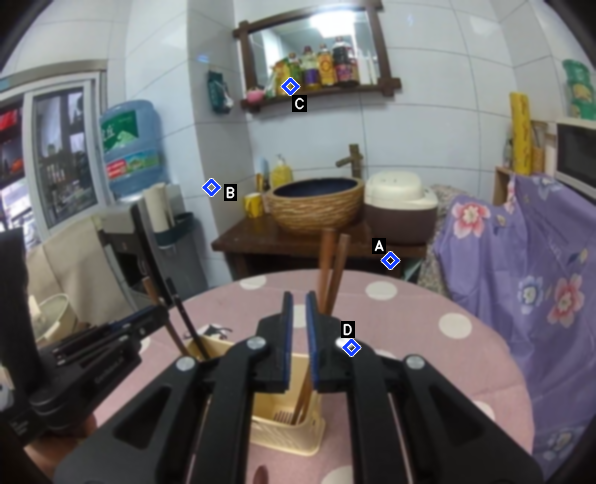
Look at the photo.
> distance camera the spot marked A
27.5 in
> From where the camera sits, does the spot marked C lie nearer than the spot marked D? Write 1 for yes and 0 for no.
0
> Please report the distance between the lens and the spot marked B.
34.6 in
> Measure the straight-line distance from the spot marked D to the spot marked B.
36.5 in
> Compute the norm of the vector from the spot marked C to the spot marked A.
33.2 in
